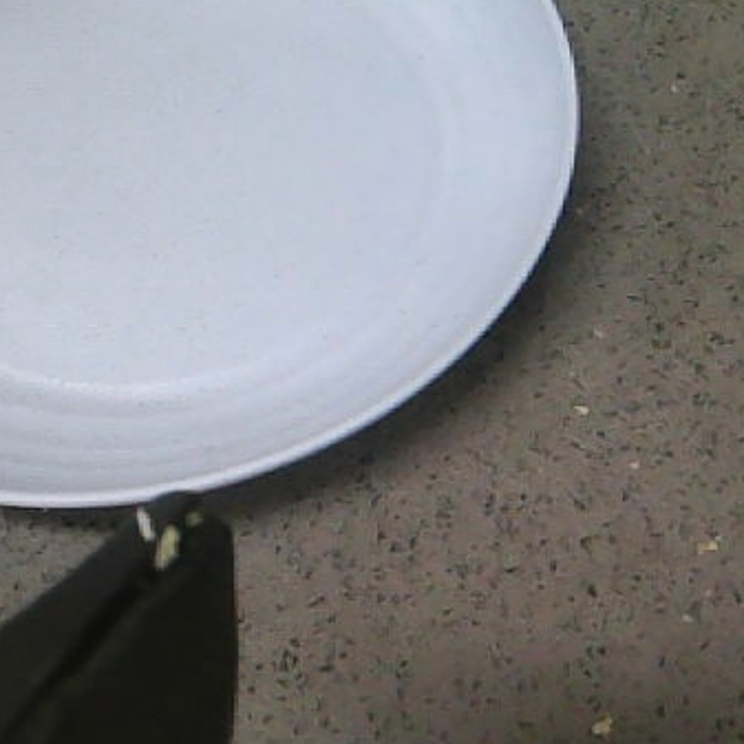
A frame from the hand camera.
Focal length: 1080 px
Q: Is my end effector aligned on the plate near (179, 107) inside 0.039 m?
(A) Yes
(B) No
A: B
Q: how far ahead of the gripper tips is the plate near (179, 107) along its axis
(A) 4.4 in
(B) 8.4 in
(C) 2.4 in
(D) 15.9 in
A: B
